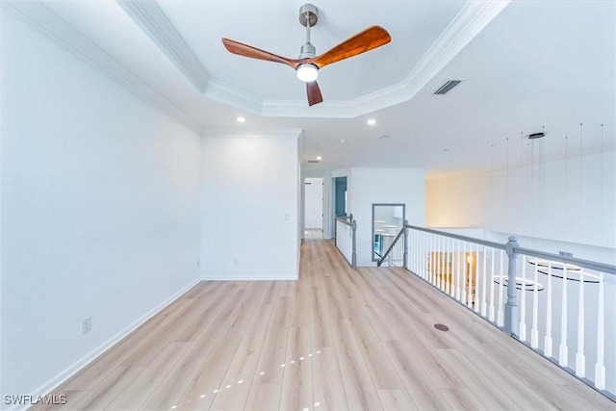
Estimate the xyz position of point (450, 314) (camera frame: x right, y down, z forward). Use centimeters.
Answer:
(174, 132, 279)

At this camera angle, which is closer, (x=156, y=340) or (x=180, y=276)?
(x=156, y=340)

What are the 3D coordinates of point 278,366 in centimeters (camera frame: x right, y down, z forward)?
(-24, 133, 189)

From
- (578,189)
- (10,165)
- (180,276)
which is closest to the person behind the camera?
(10,165)

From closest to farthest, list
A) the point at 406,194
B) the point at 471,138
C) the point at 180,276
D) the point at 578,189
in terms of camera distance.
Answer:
the point at 180,276 → the point at 471,138 → the point at 578,189 → the point at 406,194

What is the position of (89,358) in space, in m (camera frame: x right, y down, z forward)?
(-1.84, 1.29, 1.93)

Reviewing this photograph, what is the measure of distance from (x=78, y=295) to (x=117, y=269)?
1.32 ft

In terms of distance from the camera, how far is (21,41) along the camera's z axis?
149cm

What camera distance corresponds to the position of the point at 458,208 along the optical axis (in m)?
9.02

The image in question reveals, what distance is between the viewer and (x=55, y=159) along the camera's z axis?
168 centimetres

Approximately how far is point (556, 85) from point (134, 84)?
14.6 feet

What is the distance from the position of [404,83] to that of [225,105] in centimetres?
230

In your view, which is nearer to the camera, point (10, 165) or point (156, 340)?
point (10, 165)

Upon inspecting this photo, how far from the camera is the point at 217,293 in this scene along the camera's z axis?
3455 mm

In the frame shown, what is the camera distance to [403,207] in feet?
26.1

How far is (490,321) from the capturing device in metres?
2.57

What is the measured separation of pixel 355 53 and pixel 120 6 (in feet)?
5.40

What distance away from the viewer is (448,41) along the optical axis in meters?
2.01

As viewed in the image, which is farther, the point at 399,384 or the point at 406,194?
the point at 406,194

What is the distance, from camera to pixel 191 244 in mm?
3674

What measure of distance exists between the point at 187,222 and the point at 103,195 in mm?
1507

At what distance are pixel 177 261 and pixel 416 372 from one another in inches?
124

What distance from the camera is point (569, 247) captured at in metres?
5.44
